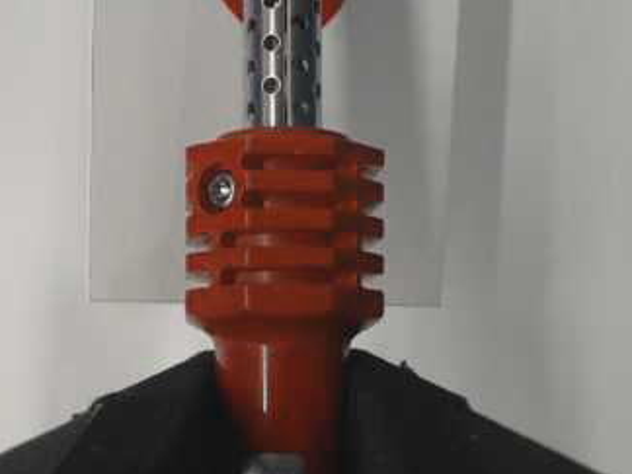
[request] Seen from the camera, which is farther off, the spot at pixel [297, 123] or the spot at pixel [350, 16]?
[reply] The spot at pixel [350, 16].
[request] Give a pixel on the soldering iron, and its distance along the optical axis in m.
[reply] [279, 307], 0.14 m
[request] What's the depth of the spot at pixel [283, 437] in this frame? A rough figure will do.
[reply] Around 0.14 m.
